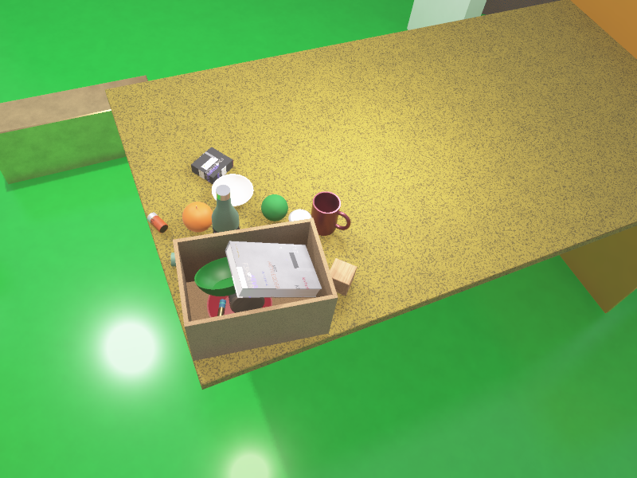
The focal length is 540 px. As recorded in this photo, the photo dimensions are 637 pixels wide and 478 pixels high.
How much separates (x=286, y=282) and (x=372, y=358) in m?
1.218

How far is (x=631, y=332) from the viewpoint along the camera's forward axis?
2.360 meters

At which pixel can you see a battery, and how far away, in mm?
[158,222], 1301 mm

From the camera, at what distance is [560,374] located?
87.30 inches

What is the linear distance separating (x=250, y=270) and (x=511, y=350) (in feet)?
5.213

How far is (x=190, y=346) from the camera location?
3.545ft

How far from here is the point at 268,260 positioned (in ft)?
3.556

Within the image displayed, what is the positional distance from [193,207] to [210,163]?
0.598 ft

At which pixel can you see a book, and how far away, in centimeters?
[271, 270], 106.8 centimeters

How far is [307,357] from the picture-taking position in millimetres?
2155

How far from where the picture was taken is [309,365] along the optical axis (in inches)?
84.12

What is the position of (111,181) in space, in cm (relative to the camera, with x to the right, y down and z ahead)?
(-98.5, -27.5, 256.1)

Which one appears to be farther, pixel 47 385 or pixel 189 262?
pixel 47 385

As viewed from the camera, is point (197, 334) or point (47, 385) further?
point (47, 385)

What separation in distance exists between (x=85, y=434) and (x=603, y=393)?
2.011 m

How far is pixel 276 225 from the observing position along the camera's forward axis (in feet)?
3.777

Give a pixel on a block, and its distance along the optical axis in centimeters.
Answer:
(342, 276), 123.1 centimeters

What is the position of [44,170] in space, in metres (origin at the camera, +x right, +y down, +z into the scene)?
(-1.279, -0.322, 2.511)

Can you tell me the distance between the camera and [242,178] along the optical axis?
1404mm

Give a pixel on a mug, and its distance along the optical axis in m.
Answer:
[327,220], 1.302 m

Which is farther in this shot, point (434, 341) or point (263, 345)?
point (434, 341)
